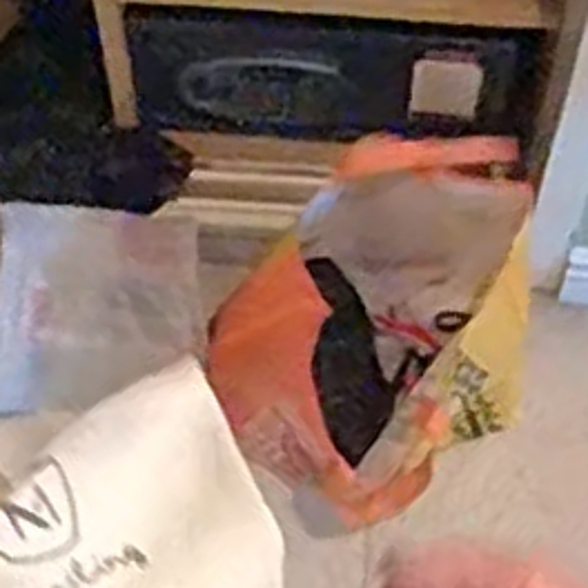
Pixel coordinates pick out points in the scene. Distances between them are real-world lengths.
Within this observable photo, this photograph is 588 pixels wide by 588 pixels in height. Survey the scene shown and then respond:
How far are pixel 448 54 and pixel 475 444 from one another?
434mm

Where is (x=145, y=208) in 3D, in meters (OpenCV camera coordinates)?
(-0.170, -0.098, 1.567)

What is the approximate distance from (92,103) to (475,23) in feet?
1.435

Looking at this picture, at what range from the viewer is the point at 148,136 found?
1547 mm

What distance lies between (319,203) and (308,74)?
0.184 m

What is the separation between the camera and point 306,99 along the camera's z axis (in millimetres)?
1515

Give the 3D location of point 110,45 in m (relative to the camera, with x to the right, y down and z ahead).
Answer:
(-0.202, -0.273, 1.493)

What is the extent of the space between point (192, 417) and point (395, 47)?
1164mm

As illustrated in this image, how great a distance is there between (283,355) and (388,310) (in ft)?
0.632

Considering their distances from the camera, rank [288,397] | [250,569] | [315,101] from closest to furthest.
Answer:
[250,569] < [288,397] < [315,101]

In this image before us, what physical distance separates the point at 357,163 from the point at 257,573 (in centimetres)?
106.2

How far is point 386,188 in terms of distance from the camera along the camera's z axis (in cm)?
138.4

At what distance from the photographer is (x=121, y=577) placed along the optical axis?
0.319 meters

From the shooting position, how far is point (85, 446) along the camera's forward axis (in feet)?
1.109

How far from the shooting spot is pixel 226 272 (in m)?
1.606

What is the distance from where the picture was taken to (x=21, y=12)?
4.834 feet

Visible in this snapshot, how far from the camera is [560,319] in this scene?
157.5 cm

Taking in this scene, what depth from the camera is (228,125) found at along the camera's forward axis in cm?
153.7

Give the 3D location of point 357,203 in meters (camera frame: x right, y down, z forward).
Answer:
(0.064, -0.092, 1.392)

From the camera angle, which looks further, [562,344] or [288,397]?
[562,344]

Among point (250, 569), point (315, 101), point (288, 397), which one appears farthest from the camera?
point (315, 101)

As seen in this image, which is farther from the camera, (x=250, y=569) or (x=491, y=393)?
(x=491, y=393)
